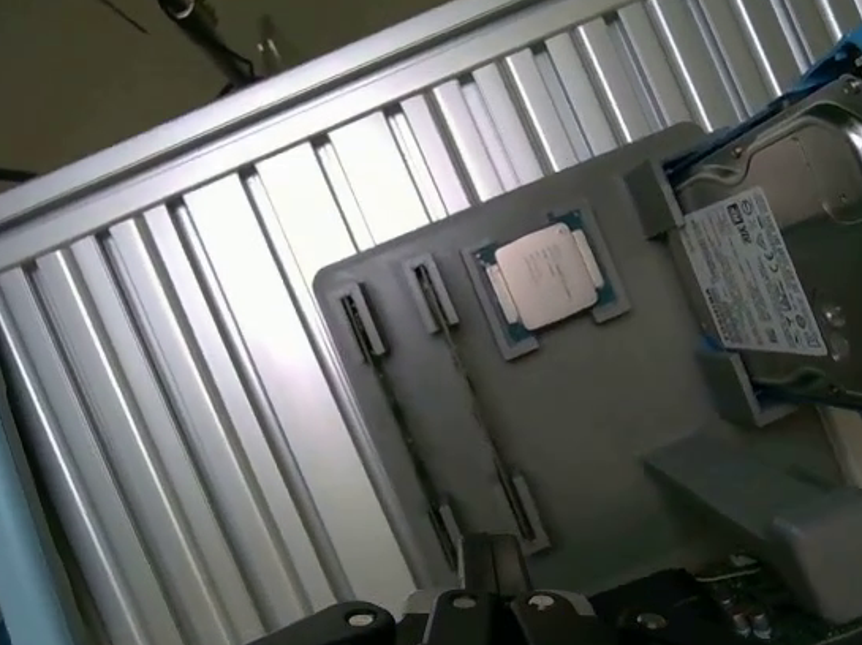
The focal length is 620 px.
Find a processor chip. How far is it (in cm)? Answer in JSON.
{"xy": [548, 275], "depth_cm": 29.1}
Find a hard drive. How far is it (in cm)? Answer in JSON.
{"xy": [821, 297], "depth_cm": 19.9}
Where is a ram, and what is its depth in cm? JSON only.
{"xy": [484, 421], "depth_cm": 30.2}
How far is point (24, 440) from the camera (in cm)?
31.0
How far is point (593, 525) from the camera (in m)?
0.30
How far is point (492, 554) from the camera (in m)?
0.14
